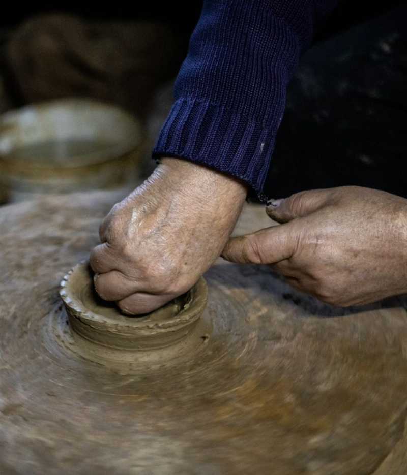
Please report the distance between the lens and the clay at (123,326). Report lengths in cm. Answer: roughly 72.2 centimeters
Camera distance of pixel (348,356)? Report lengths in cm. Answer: roughly 75.1 centimeters
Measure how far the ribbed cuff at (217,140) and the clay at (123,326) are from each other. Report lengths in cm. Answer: roughly 16.6 centimeters
